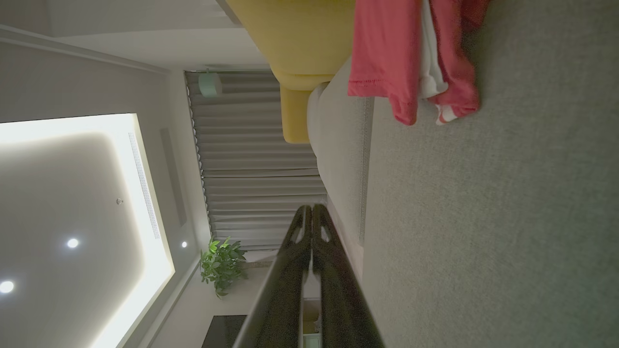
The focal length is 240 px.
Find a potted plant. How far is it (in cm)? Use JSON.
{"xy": [222, 259], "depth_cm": 339.4}
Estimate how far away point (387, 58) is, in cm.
19.6
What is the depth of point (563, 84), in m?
0.099
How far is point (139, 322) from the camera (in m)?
2.574
